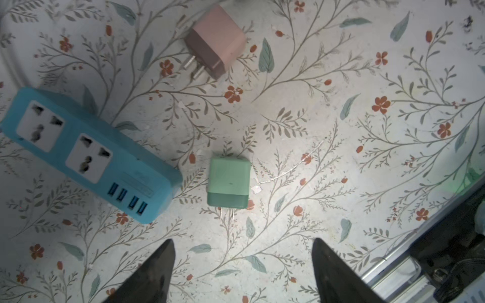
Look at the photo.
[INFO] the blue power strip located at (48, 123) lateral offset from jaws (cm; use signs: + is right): -17.5
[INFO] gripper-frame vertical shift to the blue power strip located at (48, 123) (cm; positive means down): -4.0
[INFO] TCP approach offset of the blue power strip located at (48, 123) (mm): 90
